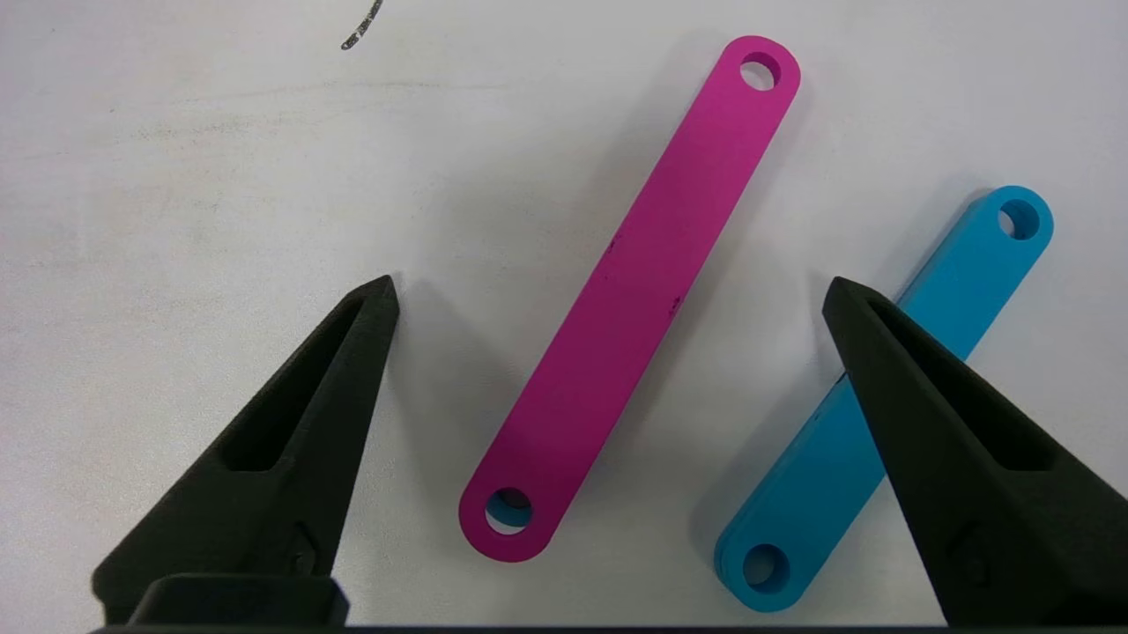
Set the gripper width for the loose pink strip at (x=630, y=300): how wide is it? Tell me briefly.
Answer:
Something like 0.020m.
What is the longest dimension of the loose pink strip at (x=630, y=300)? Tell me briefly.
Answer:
Estimated 0.131m.
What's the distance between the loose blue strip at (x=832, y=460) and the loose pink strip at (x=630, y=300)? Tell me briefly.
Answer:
Close to 0.055m.
